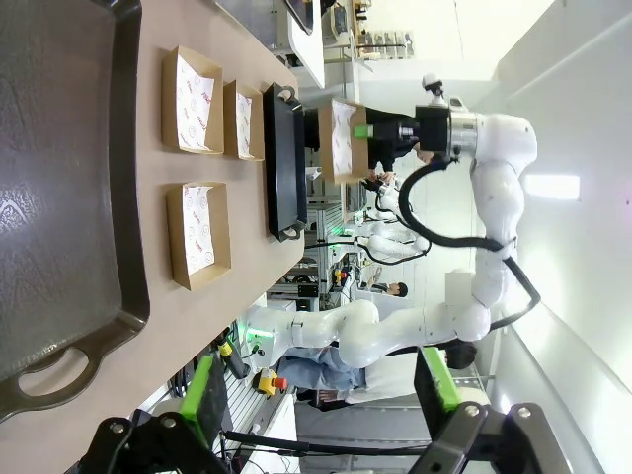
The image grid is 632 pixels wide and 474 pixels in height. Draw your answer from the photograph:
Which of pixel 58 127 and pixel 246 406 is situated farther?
pixel 246 406

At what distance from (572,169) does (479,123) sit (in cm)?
274.9

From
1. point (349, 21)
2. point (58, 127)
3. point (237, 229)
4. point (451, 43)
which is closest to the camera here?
point (58, 127)

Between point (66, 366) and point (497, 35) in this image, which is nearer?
point (66, 366)

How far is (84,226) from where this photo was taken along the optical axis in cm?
29.9

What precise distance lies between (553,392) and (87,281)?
3582 millimetres

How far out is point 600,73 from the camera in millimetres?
1894

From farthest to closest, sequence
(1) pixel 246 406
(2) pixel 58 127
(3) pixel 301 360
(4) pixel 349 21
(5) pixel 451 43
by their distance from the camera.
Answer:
(5) pixel 451 43
(4) pixel 349 21
(3) pixel 301 360
(1) pixel 246 406
(2) pixel 58 127

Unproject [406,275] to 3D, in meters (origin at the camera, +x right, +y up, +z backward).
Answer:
(1.111, -0.404, -4.278)

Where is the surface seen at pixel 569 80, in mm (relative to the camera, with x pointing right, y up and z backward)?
(2238, 1425, -2355)

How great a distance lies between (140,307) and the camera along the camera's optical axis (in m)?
0.358

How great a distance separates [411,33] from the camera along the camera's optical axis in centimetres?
395.5

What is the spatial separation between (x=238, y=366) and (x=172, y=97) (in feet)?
2.401

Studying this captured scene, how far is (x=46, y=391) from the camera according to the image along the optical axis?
9.25 inches

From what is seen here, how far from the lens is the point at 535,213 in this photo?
3191mm

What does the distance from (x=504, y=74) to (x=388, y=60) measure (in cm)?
148.2

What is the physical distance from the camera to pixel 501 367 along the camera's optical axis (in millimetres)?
3838

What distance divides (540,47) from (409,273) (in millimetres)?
3024

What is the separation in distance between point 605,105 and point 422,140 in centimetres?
254.4

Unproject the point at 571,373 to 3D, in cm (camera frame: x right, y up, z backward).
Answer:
(218.6, -112.7, -235.5)

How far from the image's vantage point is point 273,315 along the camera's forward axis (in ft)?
3.527

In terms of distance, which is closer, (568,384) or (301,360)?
(301,360)

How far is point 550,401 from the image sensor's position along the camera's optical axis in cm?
260.5
